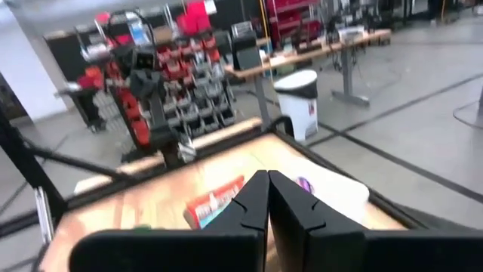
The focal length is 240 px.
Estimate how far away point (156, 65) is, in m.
0.618
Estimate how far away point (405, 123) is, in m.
2.369
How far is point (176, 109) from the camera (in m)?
2.369
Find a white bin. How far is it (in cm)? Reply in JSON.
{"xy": [296, 87], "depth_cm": 228.3}
